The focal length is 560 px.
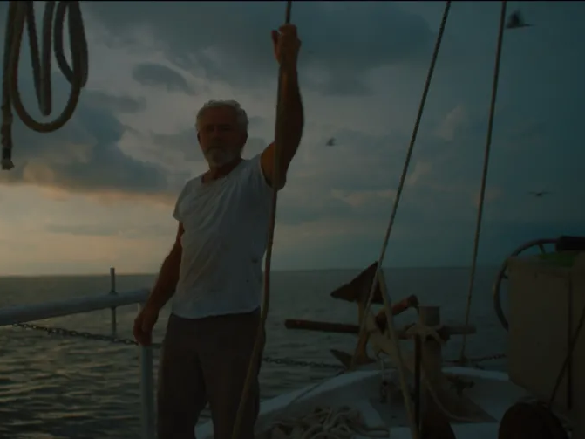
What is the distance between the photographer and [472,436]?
12.7 feet

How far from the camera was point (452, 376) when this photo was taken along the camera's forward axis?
16.9ft

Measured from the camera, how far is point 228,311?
6.61 feet

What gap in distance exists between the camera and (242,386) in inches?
79.3

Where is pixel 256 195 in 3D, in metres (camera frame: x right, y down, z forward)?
(-0.13, -0.09, 2.02)

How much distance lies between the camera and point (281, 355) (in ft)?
71.2

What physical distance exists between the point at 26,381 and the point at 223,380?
50.1 feet

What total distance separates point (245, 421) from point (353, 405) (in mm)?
2836

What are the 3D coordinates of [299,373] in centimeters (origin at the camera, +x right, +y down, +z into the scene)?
(15, 443, 1623)

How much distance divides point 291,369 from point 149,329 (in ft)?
49.1

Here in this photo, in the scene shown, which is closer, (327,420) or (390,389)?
(327,420)

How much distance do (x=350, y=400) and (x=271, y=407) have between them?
0.91 metres

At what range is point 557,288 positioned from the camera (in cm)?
228

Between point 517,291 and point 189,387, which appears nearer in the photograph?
point 189,387

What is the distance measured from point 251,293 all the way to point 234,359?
9.7 inches

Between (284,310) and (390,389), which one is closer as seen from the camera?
(390,389)

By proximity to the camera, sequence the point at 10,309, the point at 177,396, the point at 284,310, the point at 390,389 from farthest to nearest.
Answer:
the point at 284,310, the point at 390,389, the point at 177,396, the point at 10,309

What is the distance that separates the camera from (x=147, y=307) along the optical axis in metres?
2.34

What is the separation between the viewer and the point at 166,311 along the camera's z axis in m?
52.3

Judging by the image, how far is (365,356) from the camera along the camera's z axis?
5696 millimetres

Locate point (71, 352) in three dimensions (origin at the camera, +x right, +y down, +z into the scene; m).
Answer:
(-9.08, 5.46, 21.72)

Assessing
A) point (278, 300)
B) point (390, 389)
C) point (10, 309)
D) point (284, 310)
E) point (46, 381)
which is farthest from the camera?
point (278, 300)

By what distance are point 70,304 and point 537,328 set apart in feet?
6.14
